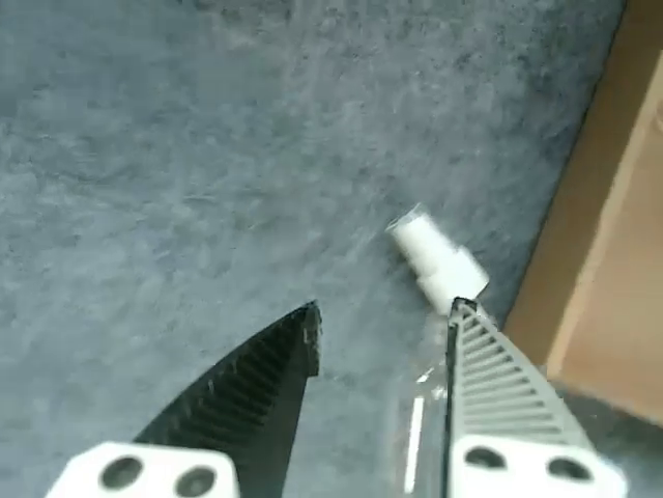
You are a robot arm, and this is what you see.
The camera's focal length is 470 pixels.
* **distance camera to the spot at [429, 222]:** 0.192 m
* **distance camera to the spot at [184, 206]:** 0.194 m
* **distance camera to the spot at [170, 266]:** 0.197 m
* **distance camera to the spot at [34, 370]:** 0.203 m
